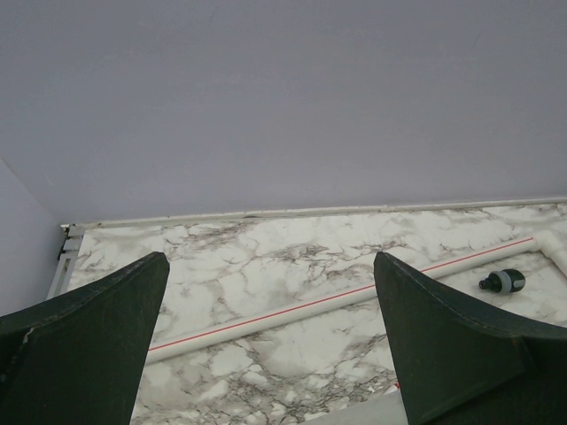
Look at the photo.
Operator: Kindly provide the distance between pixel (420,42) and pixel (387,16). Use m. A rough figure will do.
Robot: About 0.06 meters.
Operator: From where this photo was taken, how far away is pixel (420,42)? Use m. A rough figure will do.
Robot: About 0.42 meters.
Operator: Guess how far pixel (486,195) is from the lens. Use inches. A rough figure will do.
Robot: About 27 inches.
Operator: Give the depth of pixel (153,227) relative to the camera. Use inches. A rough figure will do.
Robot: About 25 inches.
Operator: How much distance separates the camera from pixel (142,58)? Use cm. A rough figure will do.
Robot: About 42 centimeters.
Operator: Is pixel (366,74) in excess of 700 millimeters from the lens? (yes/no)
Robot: No.
